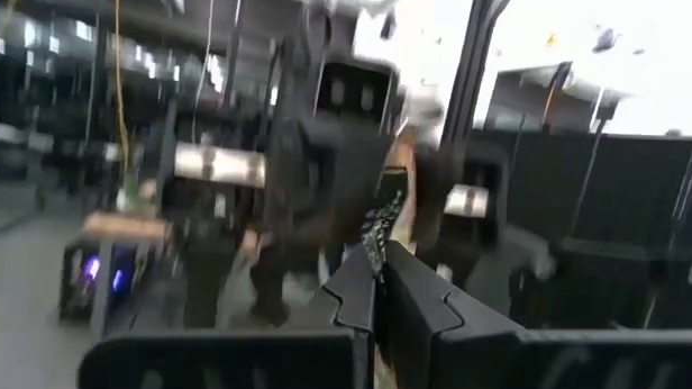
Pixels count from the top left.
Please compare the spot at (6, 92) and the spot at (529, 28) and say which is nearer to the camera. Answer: spot at (529, 28)
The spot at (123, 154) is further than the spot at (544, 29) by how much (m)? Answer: 0.99
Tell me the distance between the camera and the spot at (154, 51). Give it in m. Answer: 3.74
